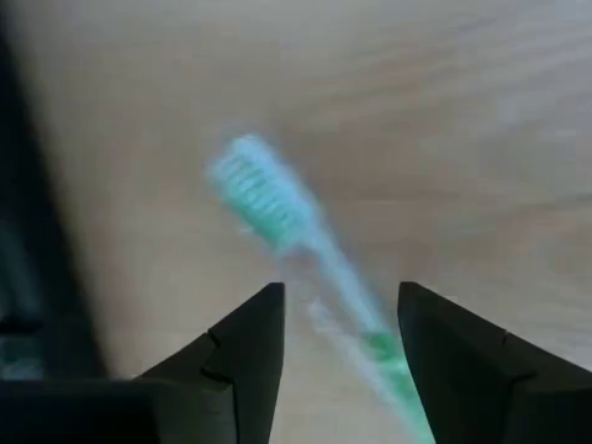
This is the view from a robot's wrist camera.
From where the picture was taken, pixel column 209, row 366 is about 6.2 cm away.
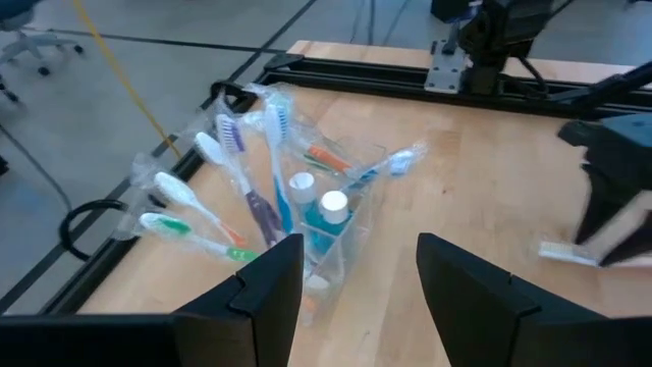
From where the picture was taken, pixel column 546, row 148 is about 44.1 cm away.
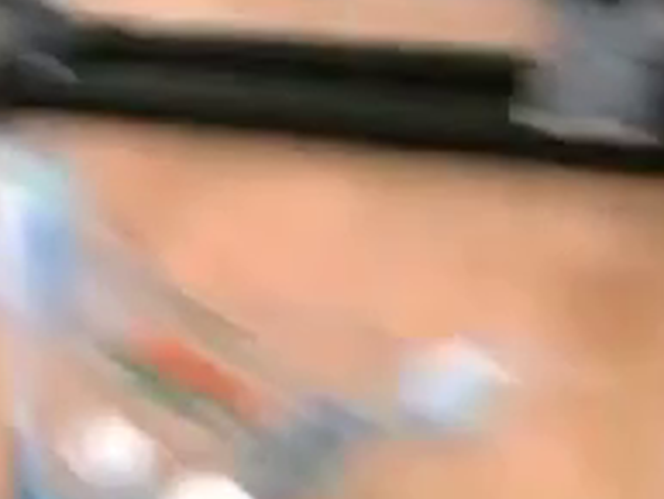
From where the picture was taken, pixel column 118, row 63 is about 63.7 cm away.
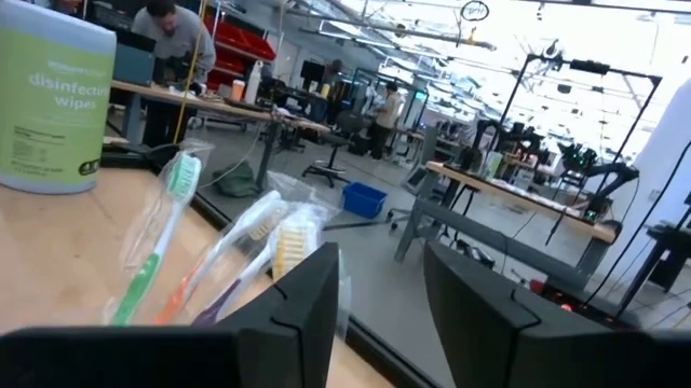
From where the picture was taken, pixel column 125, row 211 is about 45.6 cm away.
